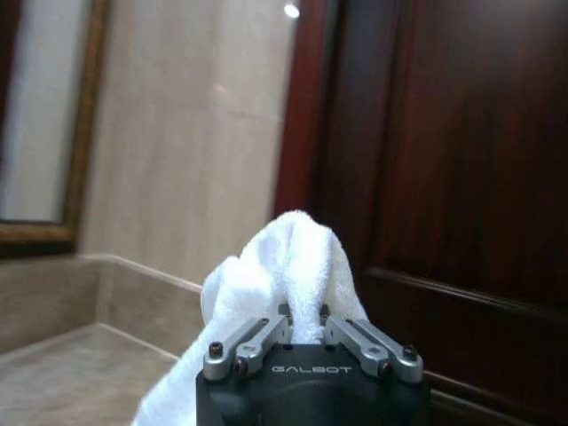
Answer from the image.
1. I want to know how far the surface at (162, 210) is from the camera.
Approx. 60.5 centimetres.
2. distance camera the surface at (472, 240)
Approx. 52.2 centimetres.
3. Distance of the surface at (117, 222) from camera < 30 centimetres? (yes/no)
No.
4. What's the spatial distance between the surface at (162, 210) and the surface at (438, 269)?
Approx. 55.5 centimetres.
